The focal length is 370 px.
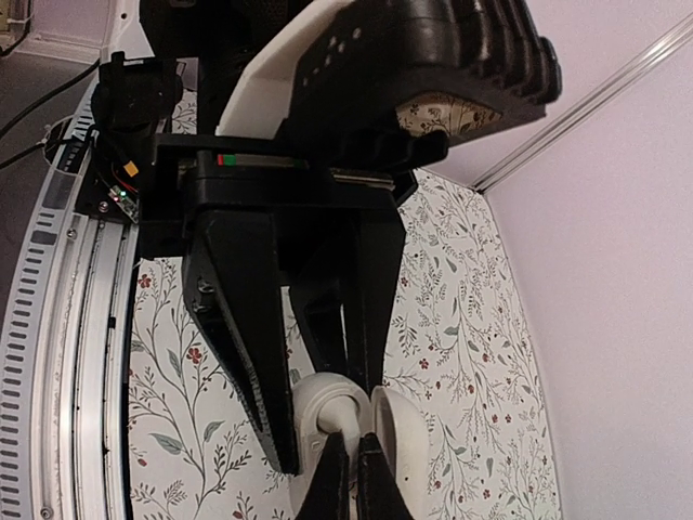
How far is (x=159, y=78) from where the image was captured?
0.952ft

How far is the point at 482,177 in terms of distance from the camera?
0.874 meters

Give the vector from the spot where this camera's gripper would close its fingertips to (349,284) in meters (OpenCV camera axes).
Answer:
(-0.001, -0.044, 0.023)

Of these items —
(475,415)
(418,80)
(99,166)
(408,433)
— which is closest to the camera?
(418,80)

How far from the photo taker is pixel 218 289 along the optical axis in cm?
9.4

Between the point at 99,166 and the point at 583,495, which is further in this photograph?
the point at 583,495

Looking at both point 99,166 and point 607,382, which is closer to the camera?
point 99,166

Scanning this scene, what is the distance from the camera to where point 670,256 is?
0.483 m

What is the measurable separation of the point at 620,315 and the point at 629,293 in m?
0.045

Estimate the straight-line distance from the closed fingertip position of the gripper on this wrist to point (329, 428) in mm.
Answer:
8

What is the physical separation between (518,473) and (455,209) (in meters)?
0.523

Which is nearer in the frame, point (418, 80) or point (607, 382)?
point (418, 80)

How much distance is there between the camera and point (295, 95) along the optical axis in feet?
0.247

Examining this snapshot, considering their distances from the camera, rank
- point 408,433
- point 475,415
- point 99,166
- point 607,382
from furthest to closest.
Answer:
point 607,382
point 475,415
point 99,166
point 408,433

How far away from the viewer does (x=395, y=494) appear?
6.3 cm

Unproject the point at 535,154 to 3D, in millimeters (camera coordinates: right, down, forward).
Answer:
(438, -241, 764)

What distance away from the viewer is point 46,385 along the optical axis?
9.51 inches

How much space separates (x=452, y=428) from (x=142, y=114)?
0.543m

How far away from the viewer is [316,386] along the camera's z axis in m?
0.099

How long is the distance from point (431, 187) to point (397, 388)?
41.9cm

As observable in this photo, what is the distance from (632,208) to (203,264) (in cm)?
75.1

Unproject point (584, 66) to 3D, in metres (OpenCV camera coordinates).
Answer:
(0.475, -0.384, 0.569)

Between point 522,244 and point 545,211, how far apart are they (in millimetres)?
91

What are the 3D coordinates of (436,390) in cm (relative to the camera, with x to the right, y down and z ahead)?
(12.7, 18.9, 49.3)

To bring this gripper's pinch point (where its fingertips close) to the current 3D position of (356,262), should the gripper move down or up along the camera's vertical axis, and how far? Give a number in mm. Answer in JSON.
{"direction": "up", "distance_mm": 51}

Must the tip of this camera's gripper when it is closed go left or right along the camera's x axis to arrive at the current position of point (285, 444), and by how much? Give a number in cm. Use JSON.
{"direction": "left", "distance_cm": 1.9}

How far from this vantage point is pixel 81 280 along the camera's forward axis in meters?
0.302
